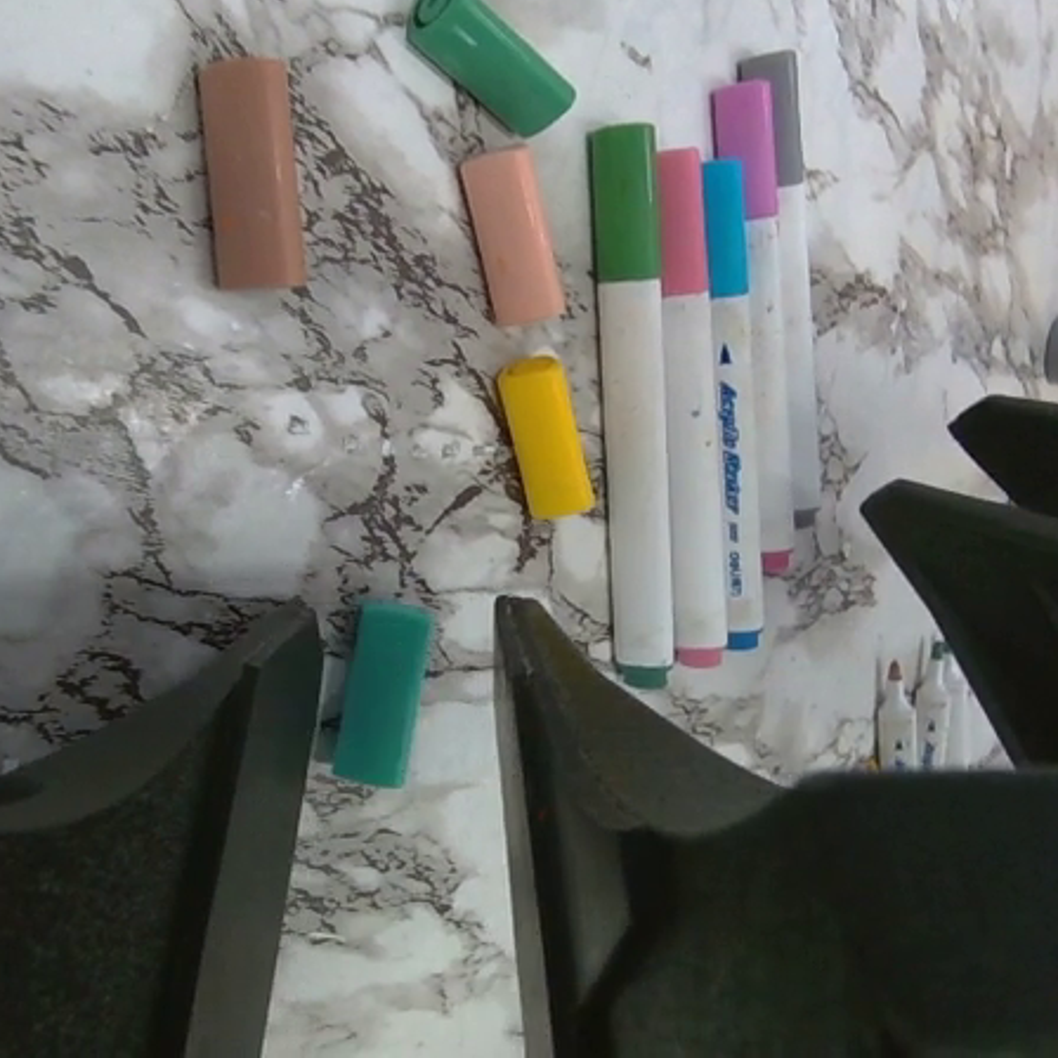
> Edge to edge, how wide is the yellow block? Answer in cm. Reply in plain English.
1.3 cm, roughly.
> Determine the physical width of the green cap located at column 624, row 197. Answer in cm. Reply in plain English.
About 1.3 cm, judging by the image.
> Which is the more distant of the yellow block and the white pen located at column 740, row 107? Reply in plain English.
The white pen, by depth.
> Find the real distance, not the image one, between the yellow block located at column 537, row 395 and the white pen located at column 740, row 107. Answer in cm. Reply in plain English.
Best guess: 9.3 cm.
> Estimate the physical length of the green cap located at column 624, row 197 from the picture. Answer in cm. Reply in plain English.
Around 2.9 cm, longest side.
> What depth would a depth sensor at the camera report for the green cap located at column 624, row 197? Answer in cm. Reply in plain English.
It's roughly 18.3 cm from the lens.
